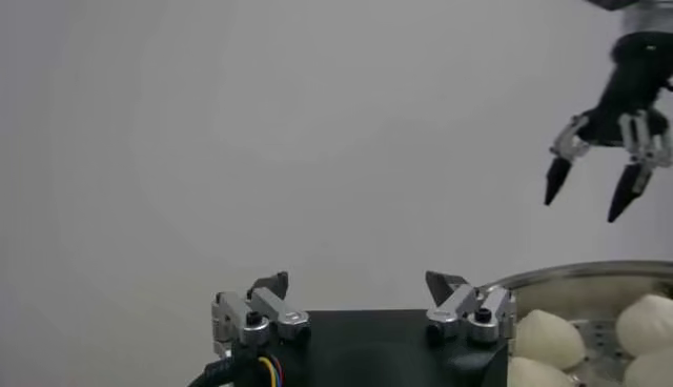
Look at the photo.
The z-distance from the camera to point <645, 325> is 35 cm.
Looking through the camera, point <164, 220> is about 62 cm away.
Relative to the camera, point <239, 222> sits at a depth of 63 cm.
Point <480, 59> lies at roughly 66 cm from the camera.
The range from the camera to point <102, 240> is 61 cm.
